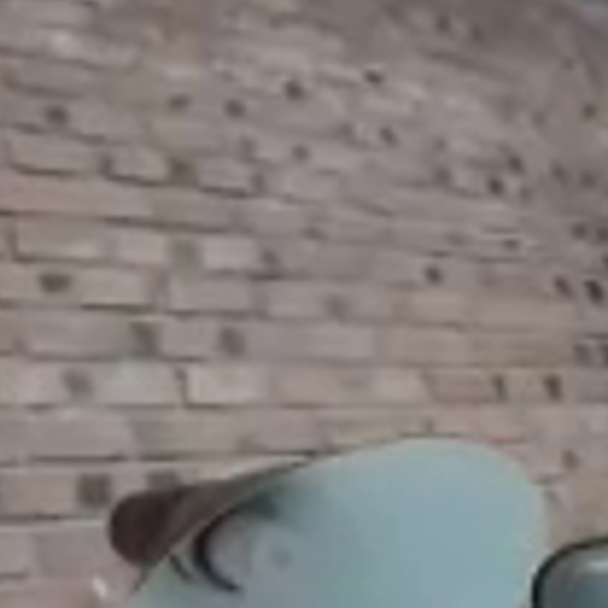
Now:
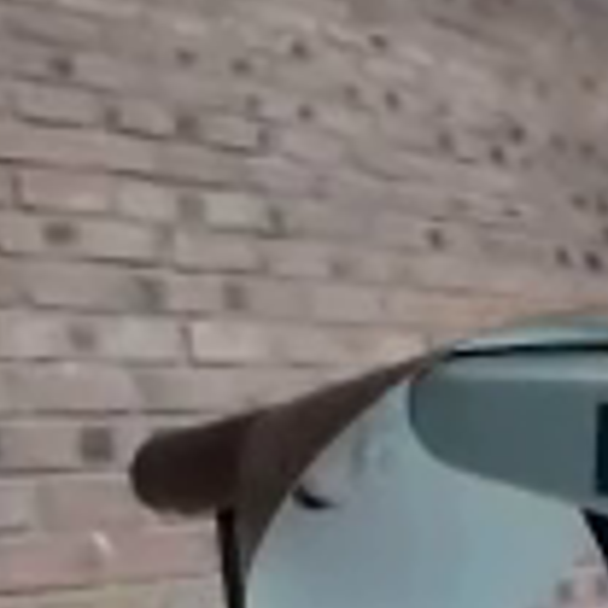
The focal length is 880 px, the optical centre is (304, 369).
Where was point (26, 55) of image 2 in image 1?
[20, 106]
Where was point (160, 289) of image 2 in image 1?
[156, 334]
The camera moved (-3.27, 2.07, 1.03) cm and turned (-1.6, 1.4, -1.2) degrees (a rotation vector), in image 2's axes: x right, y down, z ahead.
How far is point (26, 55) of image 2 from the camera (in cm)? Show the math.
In image 1: (20, 106)
Lens distortion: too large to triangulate
Estimated depth ≈ 103.6 cm
